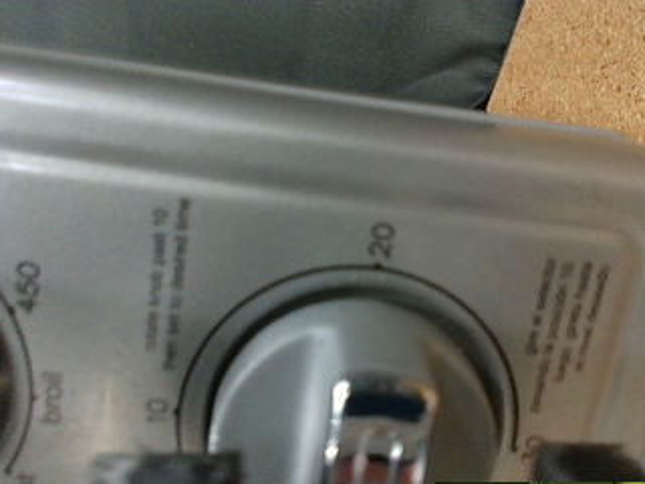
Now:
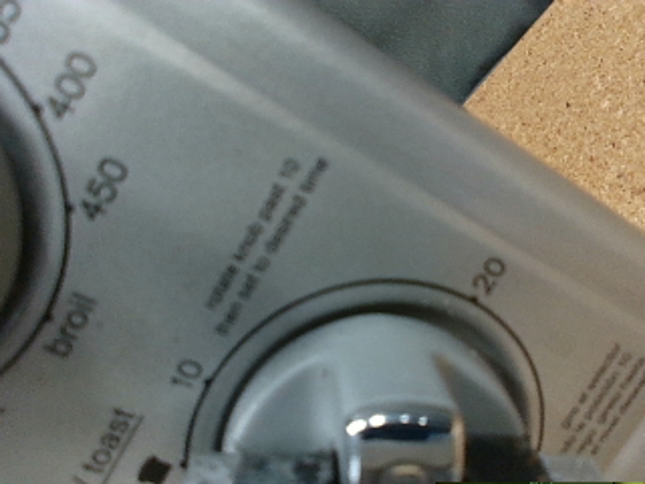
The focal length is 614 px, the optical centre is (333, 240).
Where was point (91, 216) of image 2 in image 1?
[29, 310]
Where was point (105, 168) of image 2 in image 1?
[23, 270]
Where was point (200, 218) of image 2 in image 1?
[108, 282]
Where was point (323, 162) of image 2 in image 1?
[185, 200]
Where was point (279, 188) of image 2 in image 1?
[159, 235]
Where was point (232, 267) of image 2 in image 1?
[153, 312]
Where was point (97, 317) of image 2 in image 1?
[67, 386]
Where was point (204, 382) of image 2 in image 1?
[173, 412]
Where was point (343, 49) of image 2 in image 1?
[163, 102]
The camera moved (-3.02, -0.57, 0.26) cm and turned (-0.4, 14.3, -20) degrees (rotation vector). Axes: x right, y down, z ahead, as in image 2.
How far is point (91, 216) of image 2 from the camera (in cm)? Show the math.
In image 1: (29, 310)
Lens distortion: small
Corrected for the turn = (29, 310) rotated by (0.4, -14.3, 20) degrees = (-197, 160)
Parallax in x = -197 - 91 = -288 px
Pixels from centre = -197 - 333 = -530 px
Depth = (focal length * move right - pixels from centre * move ahead) / parallax = (614 * (-3.02) - (-530) * 0.26) / (-288) = (-1854.28 - (-137.8)) / (-288) = -1716.48 / (-288) = 6.0 cm
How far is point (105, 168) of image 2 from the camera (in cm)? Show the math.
In image 1: (23, 270)
Lens distortion: small
Corrected for the turn = (23, 270) rotated by (0.4, -14.3, 20) degrees = (-188, 113)
Parallax in x = -188 - 105 = -293 px
Pixels from centre = -188 - 333 = -521 px
Depth = (focal length * move right - pixels from centre * move ahead) / parallax = (614 * (-3.02) - (-521) * 0.26) / (-293) = (-1854.28 - (-135.46)) / (-293) = -1718.82 / (-293) = 5.9 cm
